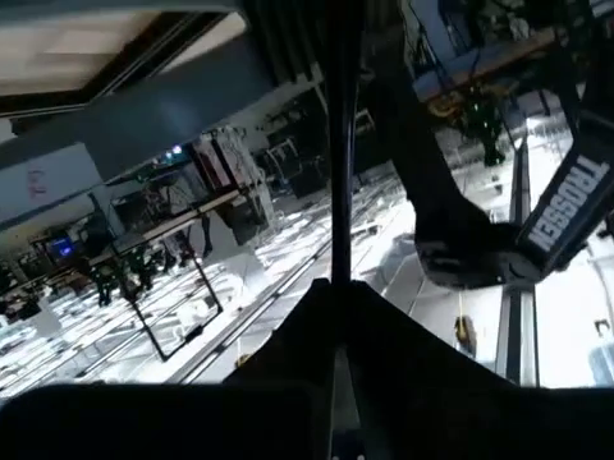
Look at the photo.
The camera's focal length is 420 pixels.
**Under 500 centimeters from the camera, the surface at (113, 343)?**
yes

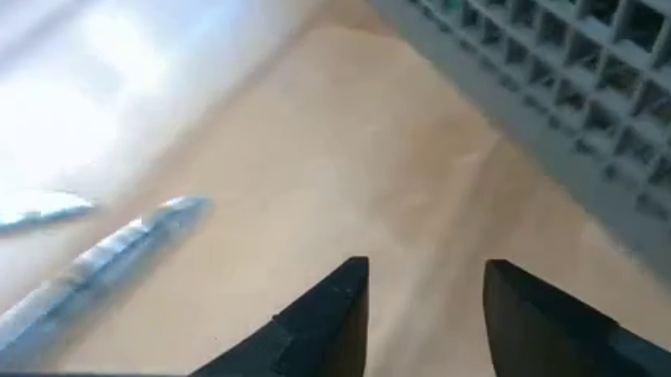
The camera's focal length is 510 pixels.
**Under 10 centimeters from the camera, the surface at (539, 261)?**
no

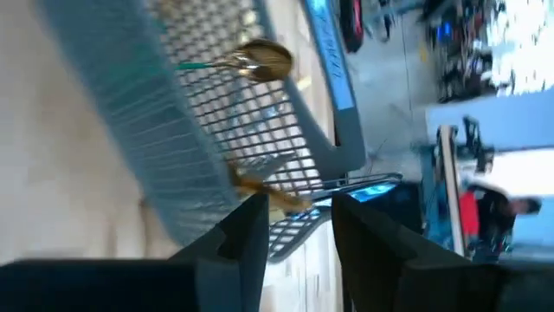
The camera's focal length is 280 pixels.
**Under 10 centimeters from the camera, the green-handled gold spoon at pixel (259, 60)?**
no

